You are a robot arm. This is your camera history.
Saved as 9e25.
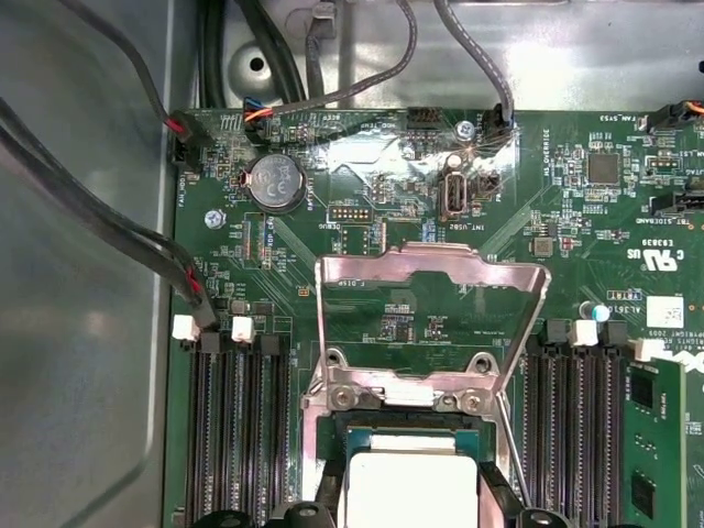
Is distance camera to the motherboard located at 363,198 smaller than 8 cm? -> No.
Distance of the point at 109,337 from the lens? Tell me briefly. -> About 13.4 cm.
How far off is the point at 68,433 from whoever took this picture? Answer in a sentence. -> It's 11.6 cm away.
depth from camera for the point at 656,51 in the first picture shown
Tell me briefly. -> Looks like 17.8 cm.
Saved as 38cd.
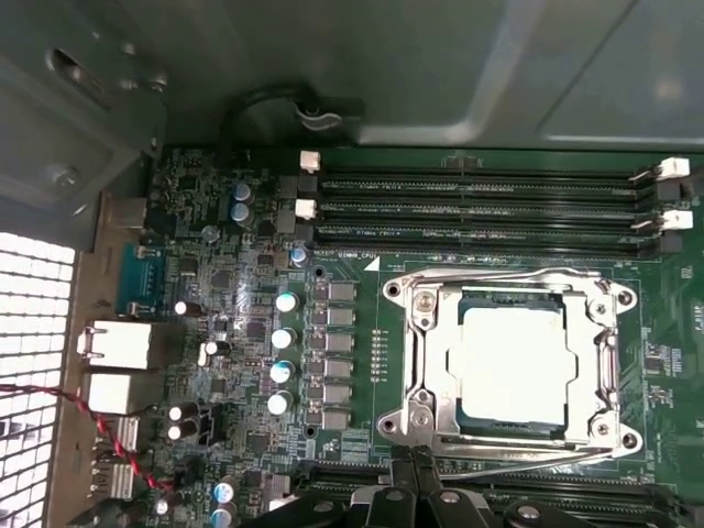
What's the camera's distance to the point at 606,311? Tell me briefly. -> About 17.3 cm from the camera.
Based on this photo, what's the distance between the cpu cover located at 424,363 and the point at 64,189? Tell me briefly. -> Somewhere around 13.9 cm.
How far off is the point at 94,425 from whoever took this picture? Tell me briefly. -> Estimated at 16.8 cm.
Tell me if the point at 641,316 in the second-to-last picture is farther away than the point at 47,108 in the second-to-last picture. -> Yes.
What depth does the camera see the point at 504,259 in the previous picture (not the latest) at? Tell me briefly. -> 16.3 cm.
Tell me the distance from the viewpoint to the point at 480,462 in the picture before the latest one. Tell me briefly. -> 15.1 cm.
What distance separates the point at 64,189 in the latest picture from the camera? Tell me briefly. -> About 13.3 cm.
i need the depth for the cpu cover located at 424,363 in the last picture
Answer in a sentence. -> It's 17.6 cm away.
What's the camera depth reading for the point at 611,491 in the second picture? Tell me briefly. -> Somewhere near 16.7 cm.
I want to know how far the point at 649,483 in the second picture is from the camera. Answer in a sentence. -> I'd estimate 16.8 cm.
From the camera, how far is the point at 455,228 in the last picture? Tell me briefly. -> About 18.5 cm from the camera.
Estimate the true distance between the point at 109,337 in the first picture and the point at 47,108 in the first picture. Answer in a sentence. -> My estimate is 6.6 cm.
